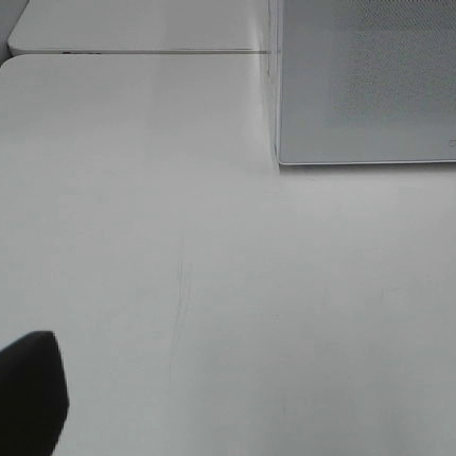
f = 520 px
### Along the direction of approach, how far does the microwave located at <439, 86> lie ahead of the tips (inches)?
14.8 in

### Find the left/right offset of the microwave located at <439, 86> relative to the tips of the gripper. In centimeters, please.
Right 14.8 cm

